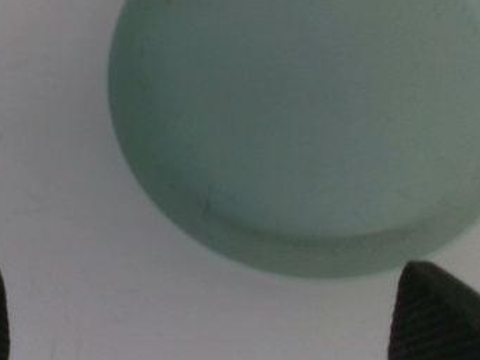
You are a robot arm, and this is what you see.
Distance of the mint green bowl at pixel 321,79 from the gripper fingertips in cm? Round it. 20 cm
